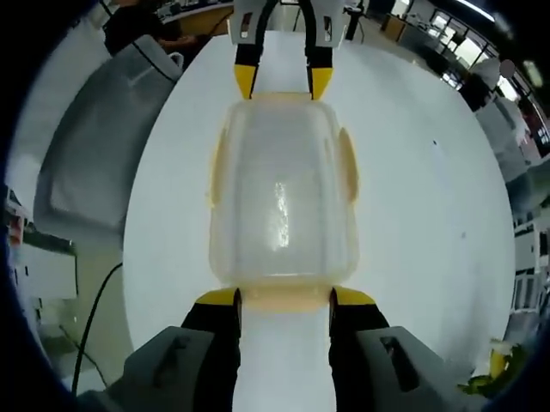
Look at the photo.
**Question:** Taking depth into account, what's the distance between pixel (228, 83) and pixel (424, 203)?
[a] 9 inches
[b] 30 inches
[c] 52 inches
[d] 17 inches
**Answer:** d

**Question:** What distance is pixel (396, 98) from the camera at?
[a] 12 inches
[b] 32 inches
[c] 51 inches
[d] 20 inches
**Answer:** a

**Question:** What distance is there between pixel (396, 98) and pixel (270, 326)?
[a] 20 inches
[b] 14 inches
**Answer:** a

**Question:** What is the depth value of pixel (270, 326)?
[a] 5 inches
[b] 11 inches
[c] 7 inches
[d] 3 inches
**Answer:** c

